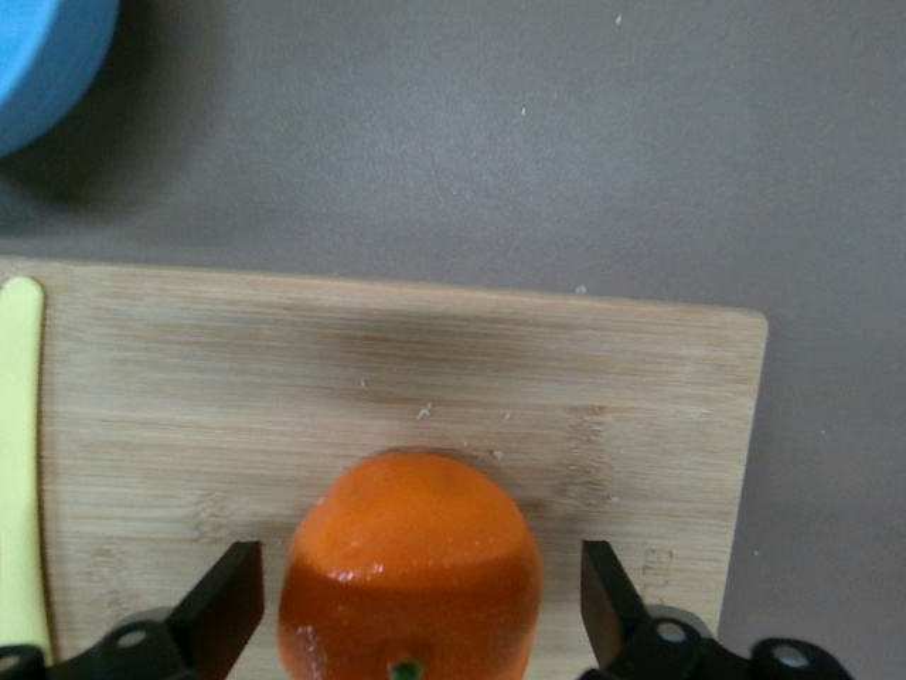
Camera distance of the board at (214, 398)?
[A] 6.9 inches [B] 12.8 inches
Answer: A
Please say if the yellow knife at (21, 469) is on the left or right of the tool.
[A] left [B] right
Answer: A
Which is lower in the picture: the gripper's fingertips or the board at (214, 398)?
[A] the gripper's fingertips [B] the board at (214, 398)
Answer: A
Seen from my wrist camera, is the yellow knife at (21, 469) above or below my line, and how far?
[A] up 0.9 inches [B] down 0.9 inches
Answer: A
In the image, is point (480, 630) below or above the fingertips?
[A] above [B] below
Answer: B
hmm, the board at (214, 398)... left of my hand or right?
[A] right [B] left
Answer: B
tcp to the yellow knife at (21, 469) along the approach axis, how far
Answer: 0.4 inches
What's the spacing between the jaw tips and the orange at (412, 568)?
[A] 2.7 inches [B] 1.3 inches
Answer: B
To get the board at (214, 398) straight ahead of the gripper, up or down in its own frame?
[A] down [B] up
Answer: B
